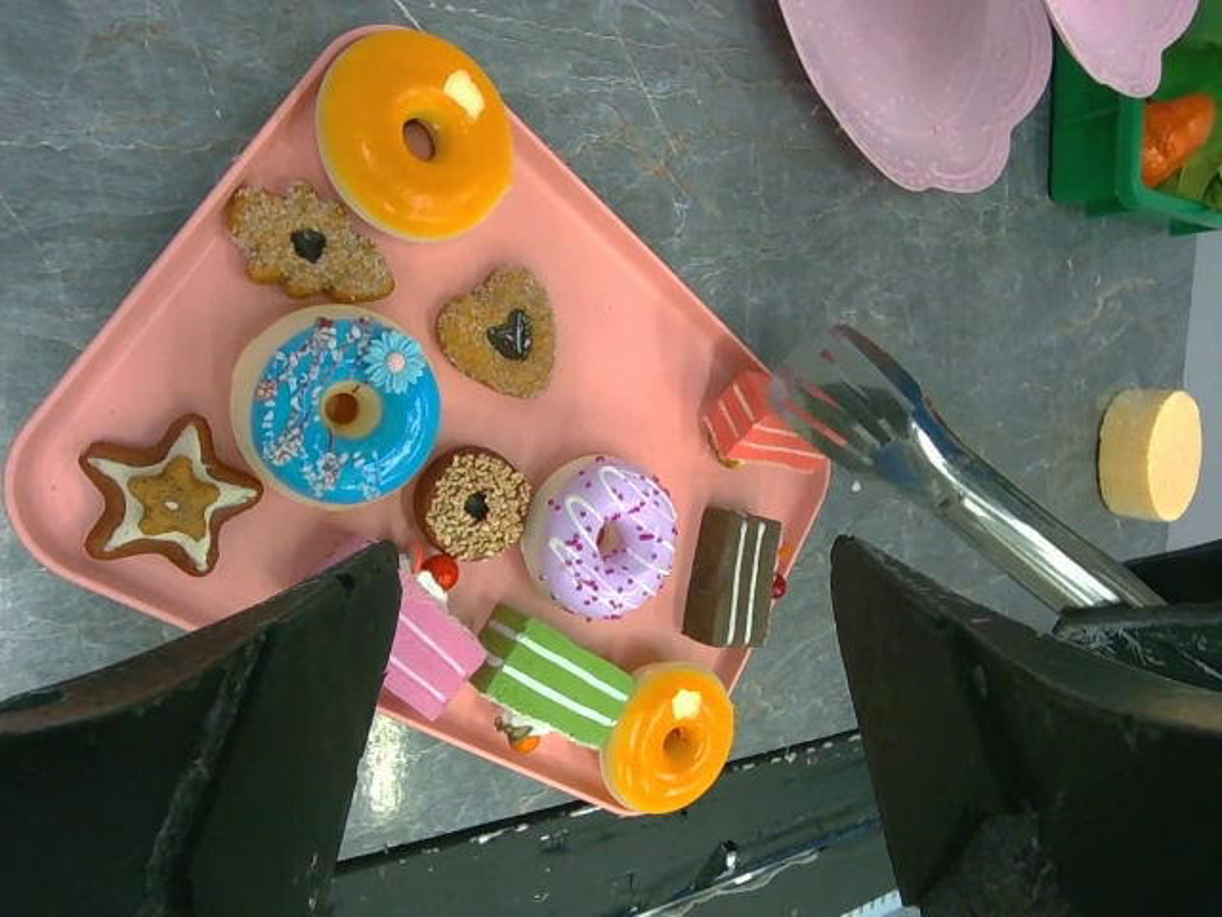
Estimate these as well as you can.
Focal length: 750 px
If the big toy donut at (409, 115) were moved to the other side of the star-shaped toy cookie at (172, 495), which way would it travel in the picture, right or left?
left

To make the big toy donut at (409, 115) bump the star-shaped toy cookie by a sideways shove, should the shove go leftward or rightward, as the camera sees it?
leftward

With a gradient filter shading the lower part of the frame, which of the star-shaped toy cookie or the big toy donut at (409, 115) receives heavier shading?
the star-shaped toy cookie

